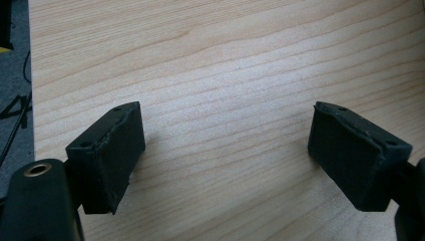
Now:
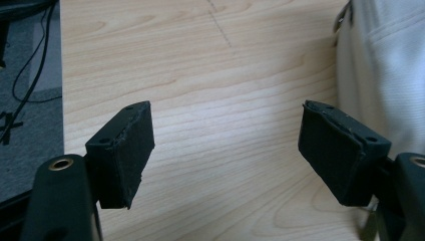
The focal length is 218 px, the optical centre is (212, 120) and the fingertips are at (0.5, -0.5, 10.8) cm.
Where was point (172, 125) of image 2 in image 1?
[188, 95]
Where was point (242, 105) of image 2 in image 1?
[287, 62]
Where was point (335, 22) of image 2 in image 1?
out of view
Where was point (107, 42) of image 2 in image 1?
out of view
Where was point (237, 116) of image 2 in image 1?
[281, 79]
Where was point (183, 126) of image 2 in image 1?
[204, 96]
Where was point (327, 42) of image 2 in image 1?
out of view
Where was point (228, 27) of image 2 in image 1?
out of view
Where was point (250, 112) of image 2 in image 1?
[300, 72]
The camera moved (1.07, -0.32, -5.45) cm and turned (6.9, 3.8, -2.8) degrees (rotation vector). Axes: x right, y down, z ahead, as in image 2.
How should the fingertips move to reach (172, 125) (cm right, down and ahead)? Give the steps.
In image 1: (188, 95)
Lens distortion: small
Without the rotation = (188, 95) rotated by (-6.9, -3.8, 2.8) degrees = (174, 120)
Parallax in y = 120 - 125 = -5 px, too small to triangulate
Estimated depth: about 16.8 cm
Right of the camera = (x - centre x) * depth / focal length = (172 - 212) * 16.8 / 218 = -3.1 cm
Down from the camera = (y - centre y) * depth / focal length = (125 - 120) * 16.8 / 218 = 0.4 cm
From the fingertips = (right, down, depth) - fingertips = (-3.1, 0.4, 16.8) - (0.5, -0.5, 10.8) = (-3.6, 0.9, 6.0) cm
Would the fingertips close on that exact spot? no
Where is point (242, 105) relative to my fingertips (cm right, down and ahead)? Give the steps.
In image 1: (287, 62)
Lens distortion: small
Without the rotation = (287, 62) rotated by (-6.9, -3.8, 2.8) degrees = (272, 93)
Parallax in x = 272 - 242 = 30 px
Pixels from centre = 272 - 212 = 60 px
Depth = (focal length * move right - pixels from centre * move ahead) / parallax = (218 * 1.07 - 60 * (-5.45)) / 30 = (233.26 - (-327)) / 30 = 560.26 / 30 = 18.7 cm
Right of the camera = (x - centre x) * depth / focal length = (242 - 212) * 18.7 / 218 = 2.6 cm
Down from the camera = (y - centre y) * depth / focal length = (105 - 120) * 18.7 / 218 = -1.3 cm
From the fingertips = (right, down, depth) - fingertips = (2.6, -1.3, 18.7) - (0.5, -0.5, 10.8) = (2.1, -0.8, 7.9) cm
Would the fingertips close on that exact spot? no
